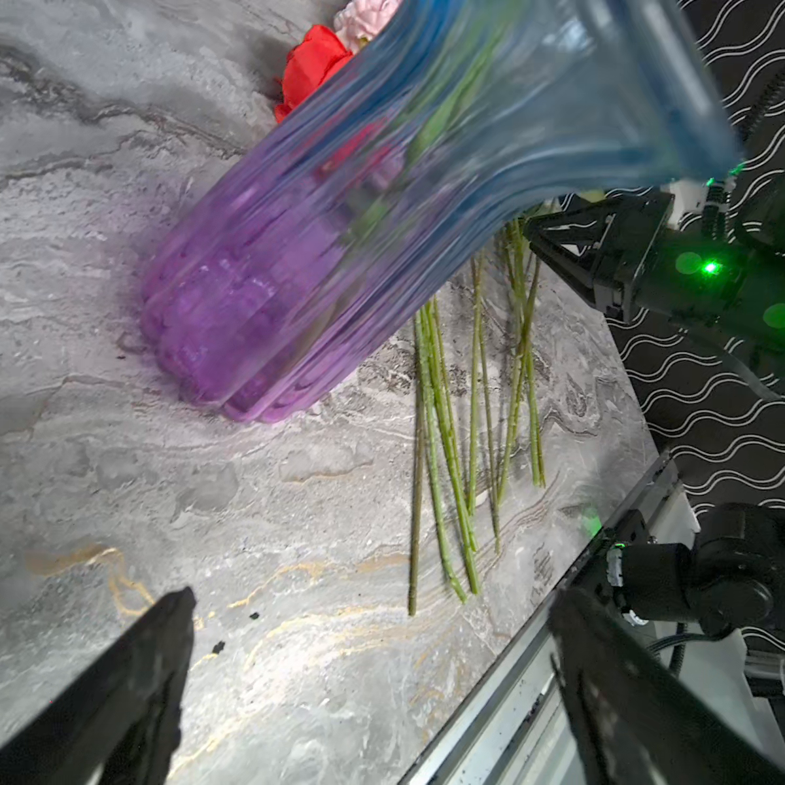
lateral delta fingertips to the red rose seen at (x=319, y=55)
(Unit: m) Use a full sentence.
For the fingers to line up with the red rose seen at (x=319, y=55), the hand should shift 0.041 meters to the left.
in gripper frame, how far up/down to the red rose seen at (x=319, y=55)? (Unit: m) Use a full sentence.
The gripper's vertical error to the red rose seen at (x=319, y=55), expressed in its own frame, is 0.134 meters up.
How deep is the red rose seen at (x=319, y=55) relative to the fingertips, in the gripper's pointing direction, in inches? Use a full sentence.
The fingertips would draw even with the red rose seen at (x=319, y=55) after a forward move of 11.9 inches.
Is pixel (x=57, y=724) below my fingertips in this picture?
Yes.
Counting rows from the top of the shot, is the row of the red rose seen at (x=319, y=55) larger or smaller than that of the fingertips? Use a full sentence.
The row number is smaller for the red rose seen at (x=319, y=55).
